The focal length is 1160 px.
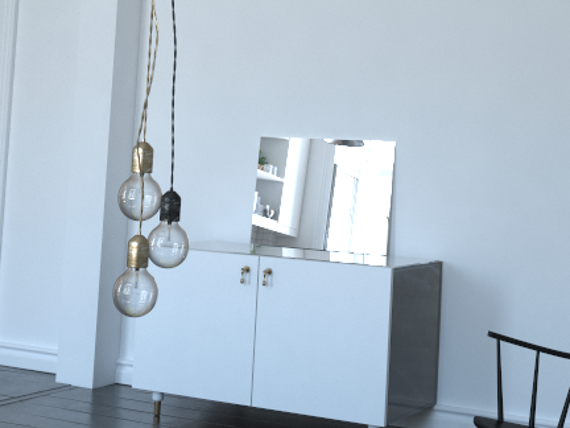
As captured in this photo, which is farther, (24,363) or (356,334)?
(24,363)

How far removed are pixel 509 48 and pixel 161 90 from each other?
181 centimetres

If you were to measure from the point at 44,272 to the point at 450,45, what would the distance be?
2.49 meters

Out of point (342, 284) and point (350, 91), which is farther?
point (350, 91)

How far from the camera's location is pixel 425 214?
5123 millimetres

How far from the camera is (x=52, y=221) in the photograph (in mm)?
6138

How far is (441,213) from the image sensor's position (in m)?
5.09

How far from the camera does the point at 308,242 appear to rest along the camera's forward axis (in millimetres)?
5352

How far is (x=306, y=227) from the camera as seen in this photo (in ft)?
17.6

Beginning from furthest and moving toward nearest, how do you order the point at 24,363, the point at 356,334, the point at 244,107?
the point at 24,363 → the point at 244,107 → the point at 356,334

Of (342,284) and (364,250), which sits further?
(364,250)

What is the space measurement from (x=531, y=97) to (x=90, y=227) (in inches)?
88.5

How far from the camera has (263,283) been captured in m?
4.83

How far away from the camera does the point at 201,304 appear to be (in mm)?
5029

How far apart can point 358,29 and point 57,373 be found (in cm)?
223

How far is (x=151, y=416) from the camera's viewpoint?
522 cm

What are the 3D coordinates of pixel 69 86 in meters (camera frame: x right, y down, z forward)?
(-1.12, -0.66, 6.08)

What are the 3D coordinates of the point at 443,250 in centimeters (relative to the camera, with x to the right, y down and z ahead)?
(69, 16, 508)

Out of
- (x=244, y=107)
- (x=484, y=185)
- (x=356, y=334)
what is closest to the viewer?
(x=356, y=334)

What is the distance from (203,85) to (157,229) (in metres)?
3.70

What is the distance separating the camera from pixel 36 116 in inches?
244

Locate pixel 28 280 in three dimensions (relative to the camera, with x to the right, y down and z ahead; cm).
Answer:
(-133, 34, 621)

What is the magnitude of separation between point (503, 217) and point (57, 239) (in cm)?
241
